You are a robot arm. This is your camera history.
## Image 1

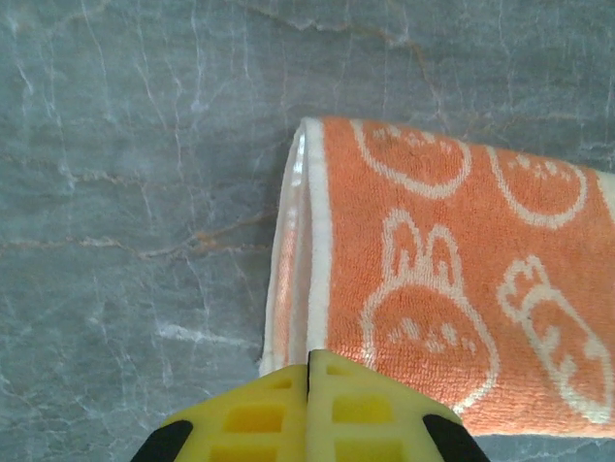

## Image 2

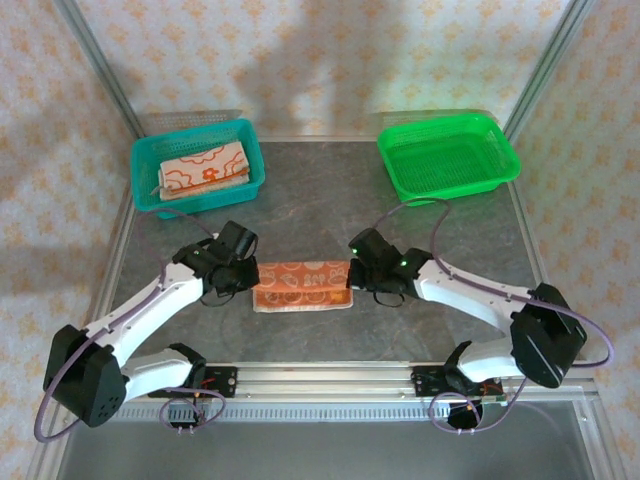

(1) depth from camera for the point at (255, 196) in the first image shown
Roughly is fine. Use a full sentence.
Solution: Seen from the camera, the point at (255, 196) in the first image shown lies at a depth of 17 centimeters.
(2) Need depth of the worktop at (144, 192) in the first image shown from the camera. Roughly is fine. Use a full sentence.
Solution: From the lens, the worktop at (144, 192) in the first image shown is about 16 centimeters away.
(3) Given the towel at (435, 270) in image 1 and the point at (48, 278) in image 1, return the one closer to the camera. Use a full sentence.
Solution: Weighing the towel at (435, 270) in image 1 against the point at (48, 278) in image 1 for camera distance, the nearer is the towel at (435, 270) in image 1.
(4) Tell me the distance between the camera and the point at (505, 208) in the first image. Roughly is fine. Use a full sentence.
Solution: From where the picture was taken, the point at (505, 208) in the first image is about 15 centimeters away.
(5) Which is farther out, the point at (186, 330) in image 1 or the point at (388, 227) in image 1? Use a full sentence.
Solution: Given the point at (186, 330) in image 1 and the point at (388, 227) in image 1, the farther one from the lens is the point at (186, 330) in image 1.
